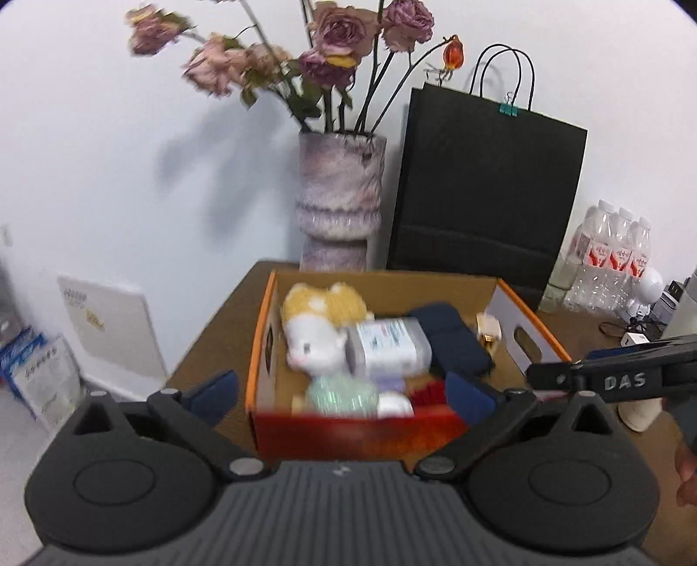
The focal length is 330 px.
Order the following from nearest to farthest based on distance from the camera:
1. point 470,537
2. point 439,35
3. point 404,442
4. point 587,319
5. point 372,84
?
point 470,537
point 404,442
point 372,84
point 439,35
point 587,319

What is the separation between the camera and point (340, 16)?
22.7 cm

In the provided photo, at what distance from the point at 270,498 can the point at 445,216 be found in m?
0.427

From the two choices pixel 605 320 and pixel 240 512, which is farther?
pixel 605 320

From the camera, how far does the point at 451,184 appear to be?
402 millimetres

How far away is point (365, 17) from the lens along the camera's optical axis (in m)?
0.236

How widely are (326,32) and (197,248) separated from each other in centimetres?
51.2

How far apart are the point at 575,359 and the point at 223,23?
2.644 ft

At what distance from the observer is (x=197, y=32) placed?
0.405 m

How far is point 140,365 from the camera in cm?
86.5

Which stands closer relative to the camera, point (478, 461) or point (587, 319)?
point (478, 461)

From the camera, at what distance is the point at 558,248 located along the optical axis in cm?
40.4

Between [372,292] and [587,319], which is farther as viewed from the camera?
[587,319]

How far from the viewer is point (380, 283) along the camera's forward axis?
0.426 meters

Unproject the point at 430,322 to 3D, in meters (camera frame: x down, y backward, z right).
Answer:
(0.039, -0.403, 0.109)

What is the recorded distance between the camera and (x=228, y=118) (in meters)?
0.492

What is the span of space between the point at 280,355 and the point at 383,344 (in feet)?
0.387

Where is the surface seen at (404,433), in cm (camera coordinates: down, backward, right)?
(11.3, -23.8, 4.8)

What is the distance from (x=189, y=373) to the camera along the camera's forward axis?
1.080 feet

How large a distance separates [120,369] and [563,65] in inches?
56.77

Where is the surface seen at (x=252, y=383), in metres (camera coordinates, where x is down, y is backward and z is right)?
(0.071, -0.238, -0.071)

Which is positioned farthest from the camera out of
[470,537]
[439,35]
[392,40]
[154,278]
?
[154,278]

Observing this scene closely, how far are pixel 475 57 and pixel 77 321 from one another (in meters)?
1.282
